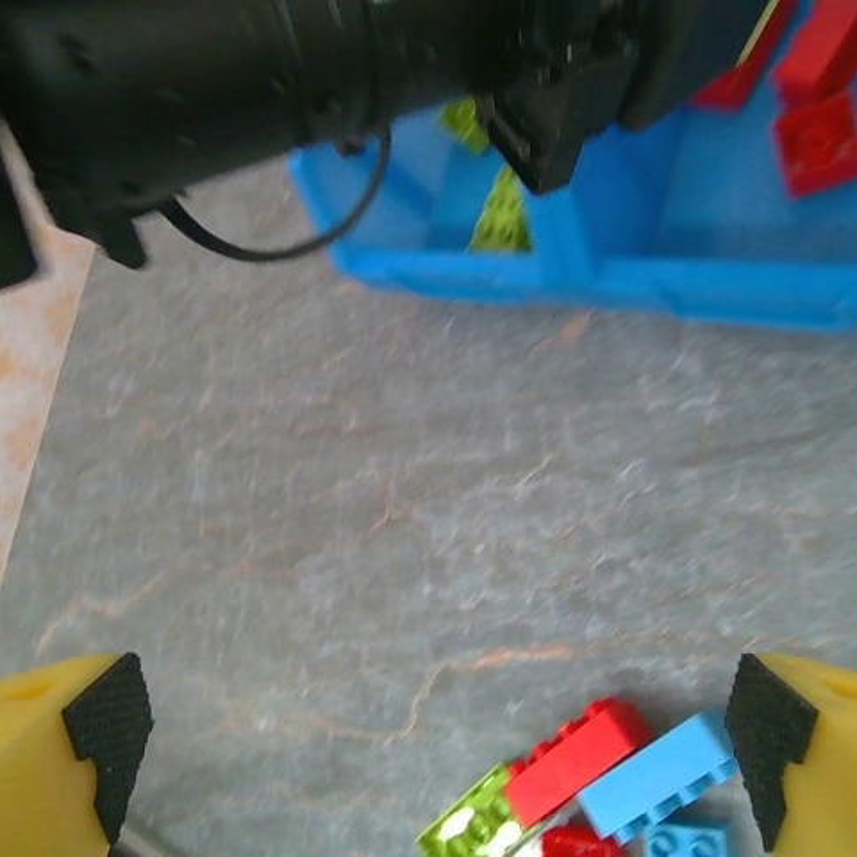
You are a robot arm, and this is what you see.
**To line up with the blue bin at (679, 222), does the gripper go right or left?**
right

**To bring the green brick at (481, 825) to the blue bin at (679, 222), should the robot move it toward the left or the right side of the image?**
right

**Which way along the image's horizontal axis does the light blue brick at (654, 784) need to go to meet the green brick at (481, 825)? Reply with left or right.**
left

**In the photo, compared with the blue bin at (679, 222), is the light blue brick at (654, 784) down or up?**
down

